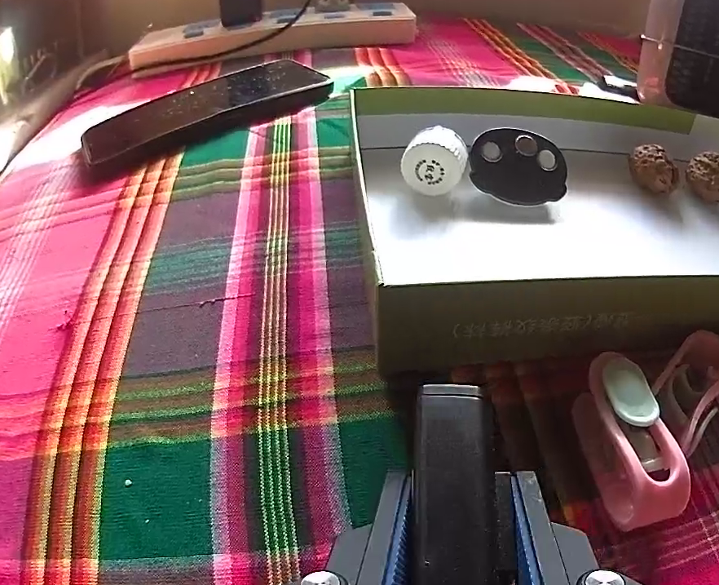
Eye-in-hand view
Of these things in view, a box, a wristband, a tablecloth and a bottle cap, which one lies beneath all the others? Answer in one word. Tablecloth
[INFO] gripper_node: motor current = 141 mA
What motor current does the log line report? The log line reports a motor current of 141 mA.
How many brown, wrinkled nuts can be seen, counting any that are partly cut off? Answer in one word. Two
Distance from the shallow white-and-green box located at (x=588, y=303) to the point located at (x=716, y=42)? 11.3 inches
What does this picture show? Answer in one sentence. A gripper holds a black rectangular block over a colourful plaid cloth, near a shallow open box with a white cap, a black oval piece and walnuts inside, with a pink wristband and a dark phone-like slab nearby.
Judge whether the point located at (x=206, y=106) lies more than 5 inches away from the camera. yes
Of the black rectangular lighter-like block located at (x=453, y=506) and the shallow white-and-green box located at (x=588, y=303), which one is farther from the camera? the shallow white-and-green box
